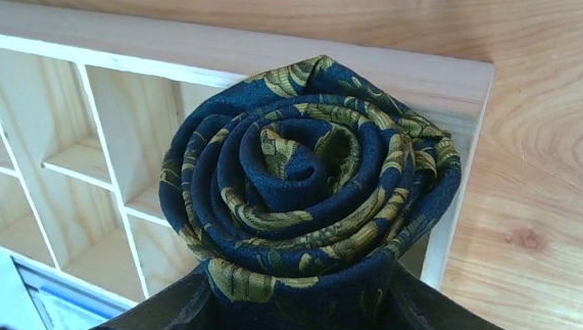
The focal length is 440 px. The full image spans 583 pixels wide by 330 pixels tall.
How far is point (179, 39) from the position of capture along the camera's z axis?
0.194 metres

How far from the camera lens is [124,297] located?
0.268 metres

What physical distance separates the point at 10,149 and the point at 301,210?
0.213 metres

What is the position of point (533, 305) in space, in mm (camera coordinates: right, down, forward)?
(117, 68, 204)

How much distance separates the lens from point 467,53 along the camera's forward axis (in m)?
0.169

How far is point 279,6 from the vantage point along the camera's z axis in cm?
19.5

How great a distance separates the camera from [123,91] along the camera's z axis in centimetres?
20.6

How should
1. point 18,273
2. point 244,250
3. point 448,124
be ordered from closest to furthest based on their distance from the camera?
point 244,250 < point 448,124 < point 18,273

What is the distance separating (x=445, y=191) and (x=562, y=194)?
0.110m

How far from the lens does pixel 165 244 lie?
0.251 metres

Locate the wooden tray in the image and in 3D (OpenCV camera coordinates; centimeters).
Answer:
(60,102), at (-13.3, -3.6, 26.2)

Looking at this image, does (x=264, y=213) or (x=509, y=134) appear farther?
(x=509, y=134)

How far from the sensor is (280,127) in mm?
104

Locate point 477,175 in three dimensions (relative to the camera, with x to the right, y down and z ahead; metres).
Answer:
(0.080, 0.005, 0.188)

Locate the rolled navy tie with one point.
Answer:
[307,179]

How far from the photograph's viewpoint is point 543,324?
206mm

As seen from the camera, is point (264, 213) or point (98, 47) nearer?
point (264, 213)

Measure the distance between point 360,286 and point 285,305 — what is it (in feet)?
0.052

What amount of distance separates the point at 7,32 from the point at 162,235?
0.395 feet
